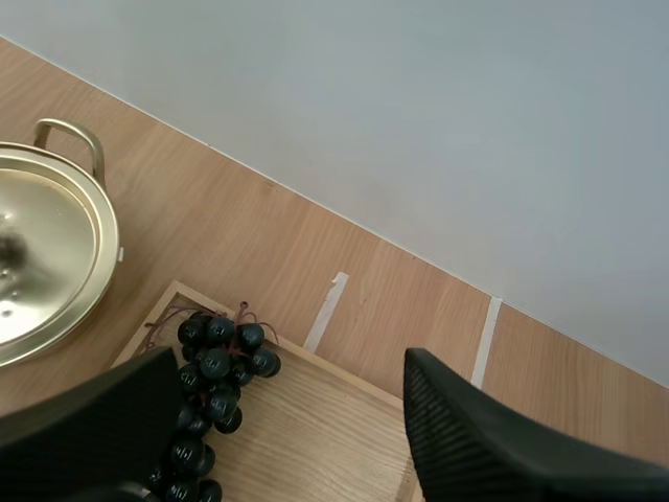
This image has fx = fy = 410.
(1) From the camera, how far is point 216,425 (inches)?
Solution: 11.3 in, roughly.
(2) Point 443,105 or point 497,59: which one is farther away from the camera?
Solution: That's point 443,105.
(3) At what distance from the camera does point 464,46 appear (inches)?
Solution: Looks like 9.3 in.
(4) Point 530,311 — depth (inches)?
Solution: Depth: 17.2 in.
